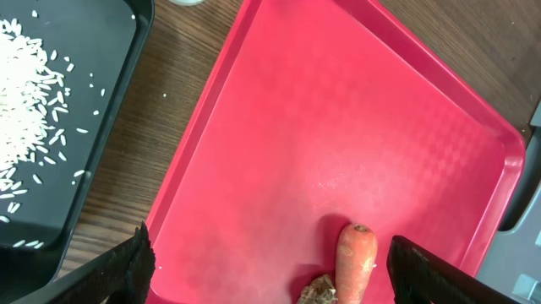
### Please provide the x, y, z coordinates, in centimeters, of the carrot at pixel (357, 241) in a frame centered at the closed fingertips of the gripper and aligned with the camera (x right, y up, z backward).
(7.8, -4.4, -14.6)

